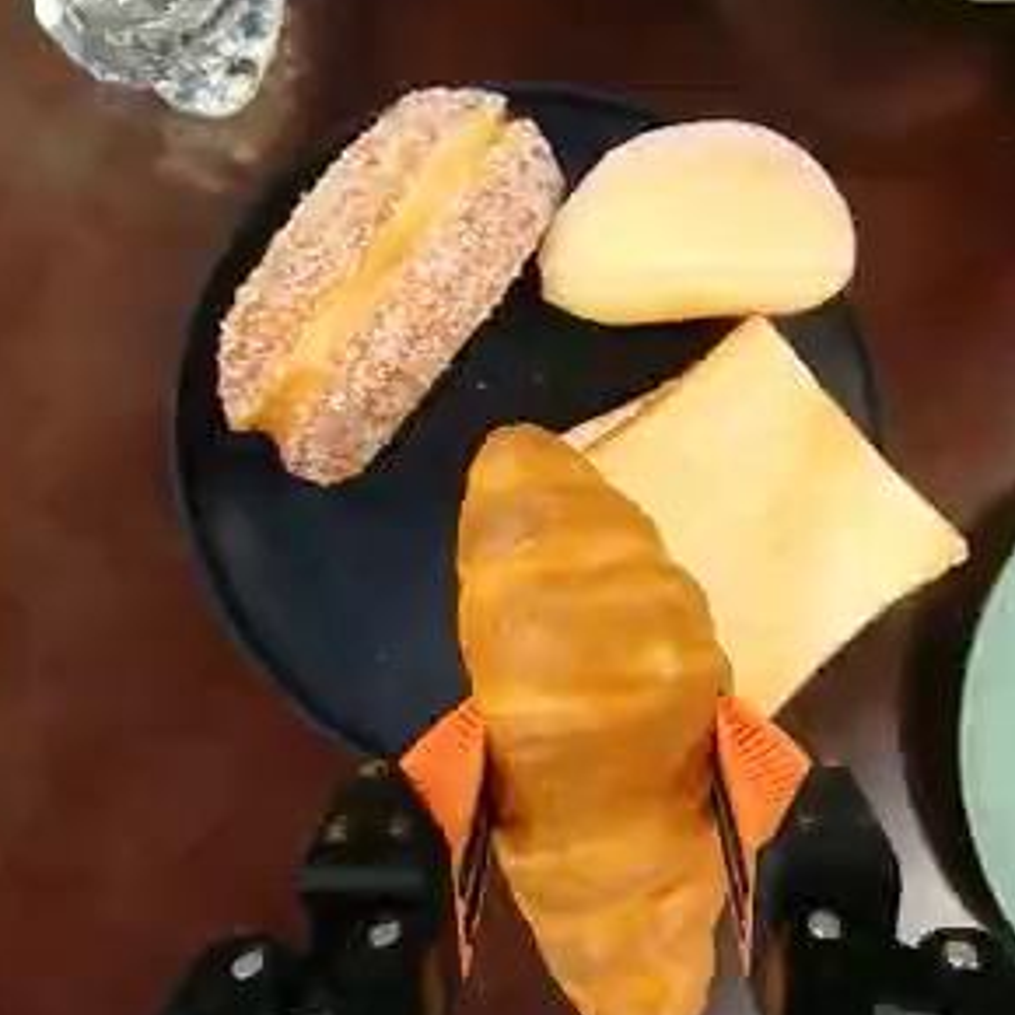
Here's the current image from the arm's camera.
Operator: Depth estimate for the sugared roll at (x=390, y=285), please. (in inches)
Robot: 9.5in
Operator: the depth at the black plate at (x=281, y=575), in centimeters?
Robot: 28.0cm
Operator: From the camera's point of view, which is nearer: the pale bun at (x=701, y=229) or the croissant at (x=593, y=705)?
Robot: the croissant
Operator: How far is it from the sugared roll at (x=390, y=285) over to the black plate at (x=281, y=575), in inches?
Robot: 4.1in
